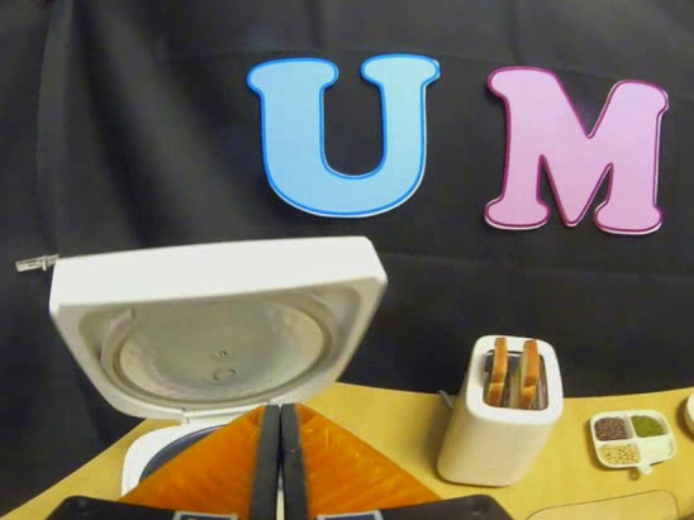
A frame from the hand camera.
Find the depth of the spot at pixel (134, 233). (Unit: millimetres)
724 millimetres

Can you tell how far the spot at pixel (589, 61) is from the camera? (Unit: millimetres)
520 millimetres

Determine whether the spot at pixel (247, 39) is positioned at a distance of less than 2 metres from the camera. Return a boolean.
true

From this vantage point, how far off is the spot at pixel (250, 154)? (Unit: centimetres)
66.9 centimetres

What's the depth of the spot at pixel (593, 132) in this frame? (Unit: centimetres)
55.5 centimetres

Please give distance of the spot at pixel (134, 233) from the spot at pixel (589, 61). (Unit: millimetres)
931 millimetres

